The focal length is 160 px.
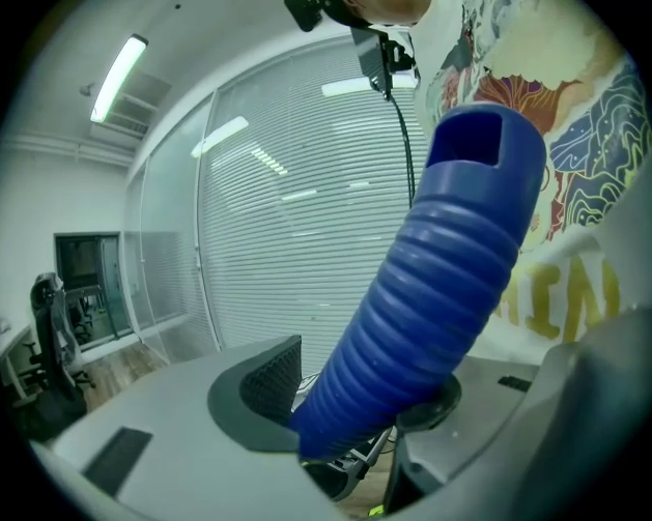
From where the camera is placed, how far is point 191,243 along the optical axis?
83.0 cm

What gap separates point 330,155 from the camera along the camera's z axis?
569 mm

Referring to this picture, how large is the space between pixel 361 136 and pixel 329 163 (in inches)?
6.92

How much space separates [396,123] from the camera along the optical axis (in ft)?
1.585

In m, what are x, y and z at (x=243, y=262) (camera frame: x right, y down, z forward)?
(-0.409, 0.010, 0.726)

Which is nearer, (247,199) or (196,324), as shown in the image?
(247,199)

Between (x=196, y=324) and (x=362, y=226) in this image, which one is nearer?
(x=362, y=226)

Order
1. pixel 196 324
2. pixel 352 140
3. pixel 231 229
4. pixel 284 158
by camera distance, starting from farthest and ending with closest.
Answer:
pixel 196 324 > pixel 231 229 > pixel 284 158 > pixel 352 140

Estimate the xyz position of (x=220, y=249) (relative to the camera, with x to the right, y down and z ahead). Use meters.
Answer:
(-0.574, -0.062, 0.764)

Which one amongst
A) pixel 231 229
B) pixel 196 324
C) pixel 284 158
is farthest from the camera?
pixel 196 324

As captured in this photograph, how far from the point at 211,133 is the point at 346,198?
1063 millimetres

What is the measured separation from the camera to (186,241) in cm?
84.7

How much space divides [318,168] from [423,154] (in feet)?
1.368

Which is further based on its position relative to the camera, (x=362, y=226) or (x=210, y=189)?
(x=210, y=189)

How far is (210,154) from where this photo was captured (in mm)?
751

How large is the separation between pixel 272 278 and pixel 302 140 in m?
0.635

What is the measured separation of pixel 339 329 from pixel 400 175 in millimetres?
657

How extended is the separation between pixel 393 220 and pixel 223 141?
3.466 feet

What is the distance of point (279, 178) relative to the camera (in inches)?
25.05

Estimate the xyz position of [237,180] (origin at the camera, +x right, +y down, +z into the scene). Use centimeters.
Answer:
(-45.5, -41.0, 70.0)

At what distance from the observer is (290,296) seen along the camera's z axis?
2.196ft

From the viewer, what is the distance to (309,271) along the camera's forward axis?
2.082 feet

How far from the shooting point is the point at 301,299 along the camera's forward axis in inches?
25.87
